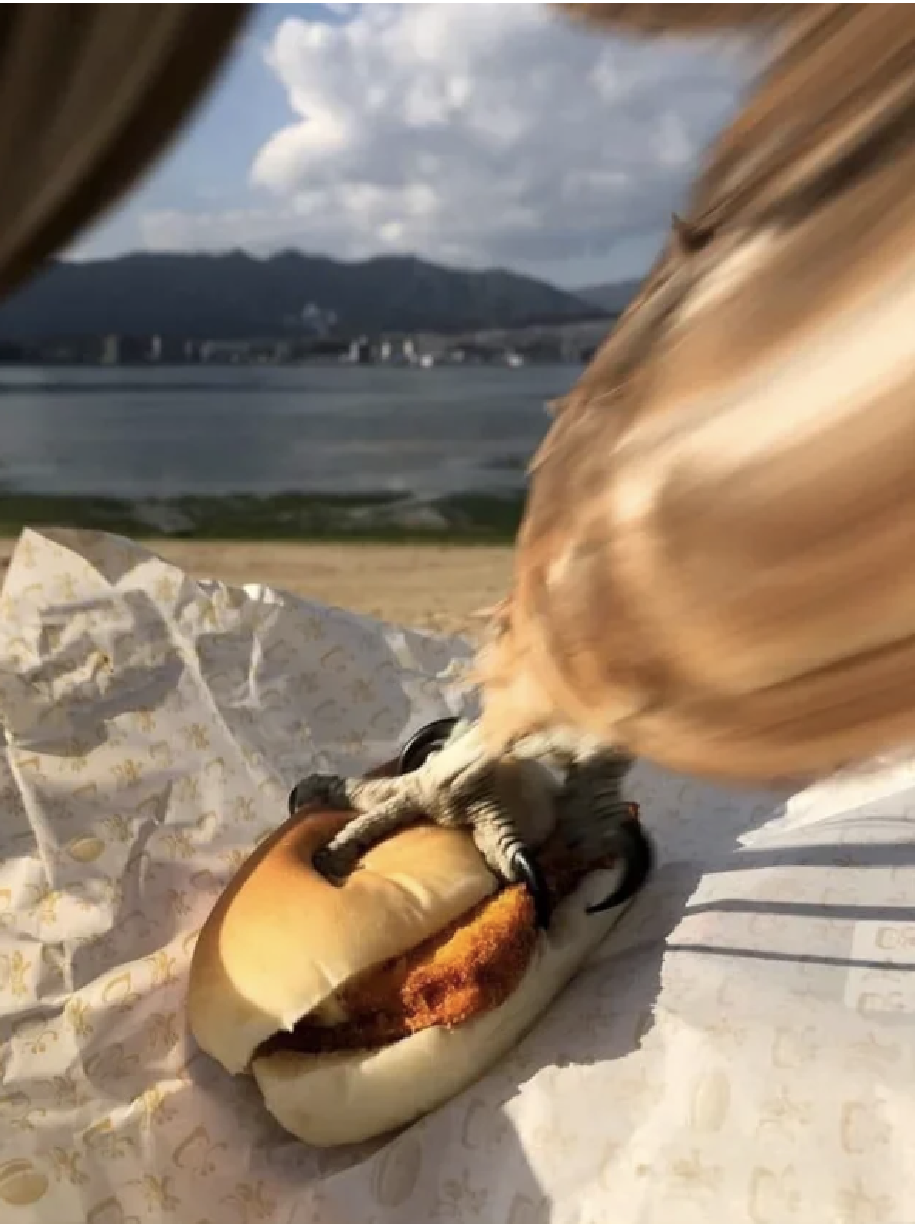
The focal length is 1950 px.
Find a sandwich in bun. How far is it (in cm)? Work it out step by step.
Location: (384, 971)
Opposite edges: (192, 1033), (646, 872)
Size in the image = √((646 − 192)² + (1033 − 872)²) = 482 px
Actual size ≈ 12.5 cm
Distance = focal length × actual size / size in the image = 1950 × 12.5 / 482 = 50.6 cm
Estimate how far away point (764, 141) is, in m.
0.34
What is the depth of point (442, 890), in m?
0.52
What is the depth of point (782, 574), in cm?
33.2
